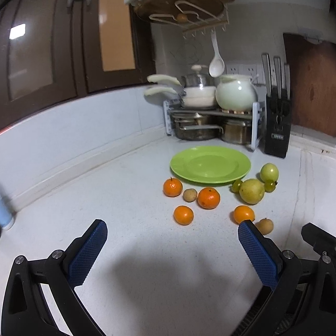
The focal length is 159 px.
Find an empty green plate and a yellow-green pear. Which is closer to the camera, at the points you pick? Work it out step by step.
Empty green plate: at (210, 165), depth ≈ 43.6 cm
Yellow-green pear: at (251, 191), depth ≈ 26.4 cm
Depths: 26.4 < 43.6
Closer to the camera: yellow-green pear
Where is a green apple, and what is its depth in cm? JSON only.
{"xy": [269, 172], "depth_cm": 31.6}
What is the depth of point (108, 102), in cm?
49.3
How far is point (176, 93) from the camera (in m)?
0.59
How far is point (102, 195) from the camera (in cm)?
36.7
